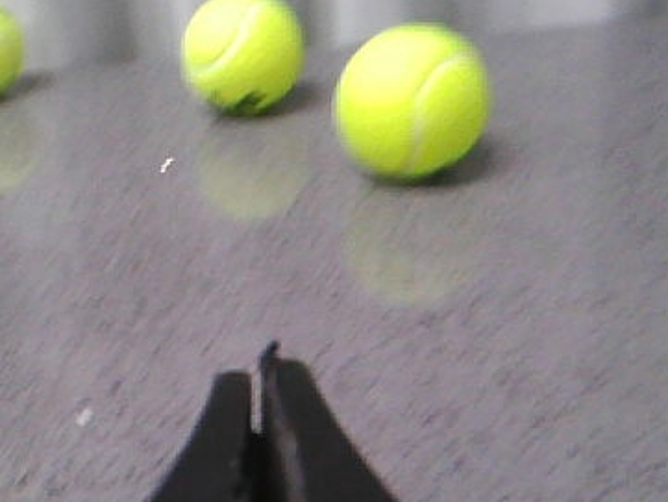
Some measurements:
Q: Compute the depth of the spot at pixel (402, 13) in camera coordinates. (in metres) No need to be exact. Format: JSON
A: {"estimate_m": 0.63}
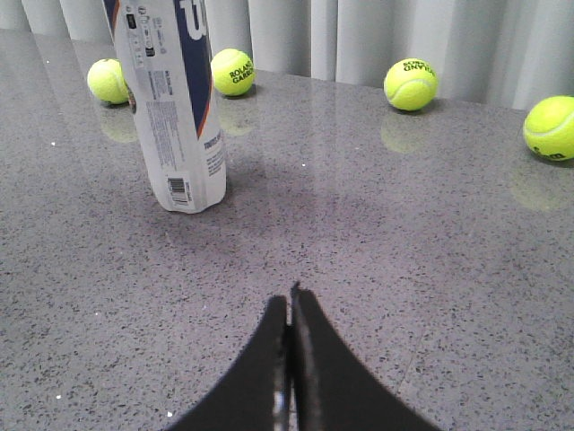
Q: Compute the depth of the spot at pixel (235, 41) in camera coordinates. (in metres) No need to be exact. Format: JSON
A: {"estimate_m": 0.81}
